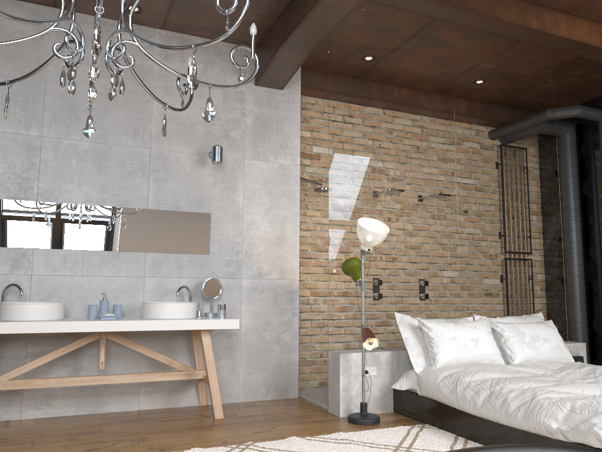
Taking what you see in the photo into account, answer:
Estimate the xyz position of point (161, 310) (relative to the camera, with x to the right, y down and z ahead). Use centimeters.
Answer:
(-109, 66, 406)

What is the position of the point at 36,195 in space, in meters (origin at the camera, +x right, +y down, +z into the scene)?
(-2.14, -0.25, 4.21)

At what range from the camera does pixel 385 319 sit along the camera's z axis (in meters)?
4.64

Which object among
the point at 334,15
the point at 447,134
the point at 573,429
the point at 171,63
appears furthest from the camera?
the point at 447,134

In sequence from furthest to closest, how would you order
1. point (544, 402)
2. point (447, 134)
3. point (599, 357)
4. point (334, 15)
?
point (599, 357)
point (447, 134)
point (334, 15)
point (544, 402)

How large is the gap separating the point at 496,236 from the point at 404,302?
1297 millimetres

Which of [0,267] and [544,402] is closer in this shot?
[544,402]

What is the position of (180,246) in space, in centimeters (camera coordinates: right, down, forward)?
(-106, 18, 462)

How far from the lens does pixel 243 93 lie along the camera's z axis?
5.03 m

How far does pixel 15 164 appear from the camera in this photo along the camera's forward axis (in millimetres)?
4178

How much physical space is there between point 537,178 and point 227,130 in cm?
332

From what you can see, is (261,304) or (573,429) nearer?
(573,429)

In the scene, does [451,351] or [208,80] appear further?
[208,80]

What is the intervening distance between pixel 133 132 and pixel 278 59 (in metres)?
1.43

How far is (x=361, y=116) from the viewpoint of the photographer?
4790 millimetres

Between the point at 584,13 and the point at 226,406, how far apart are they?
4.56 meters

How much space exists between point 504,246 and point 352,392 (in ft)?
7.48

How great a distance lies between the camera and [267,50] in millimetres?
4798

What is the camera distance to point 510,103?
556 cm

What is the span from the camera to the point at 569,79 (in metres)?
5.83

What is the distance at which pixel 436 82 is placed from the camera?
5.19 meters

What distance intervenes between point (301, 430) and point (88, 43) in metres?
3.64

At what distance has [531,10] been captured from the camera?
14.1 ft
